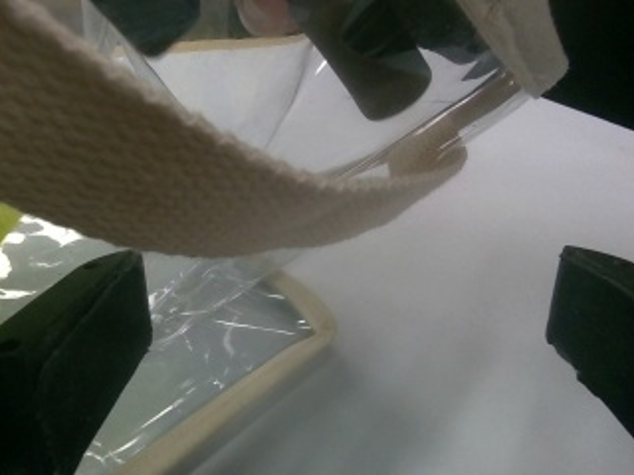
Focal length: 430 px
The distance between the lens and the surface at (209,388) is 158 millimetres.
The z-distance from the camera to the surface at (393,434) is 162 millimetres.
The z-distance from the camera to the surface at (494,436) is 170 millimetres.
The straight-line distance between the surface at (214,337) and the surface at (272,394) is 35 millimetres.
Relative to the surface at (214,238), the surface at (214,337) is further back by 115 millimetres.
The range from the camera to the surface at (272,394) is 160 millimetres.
The surface at (214,238) and the surface at (393,434) are 132 millimetres apart.
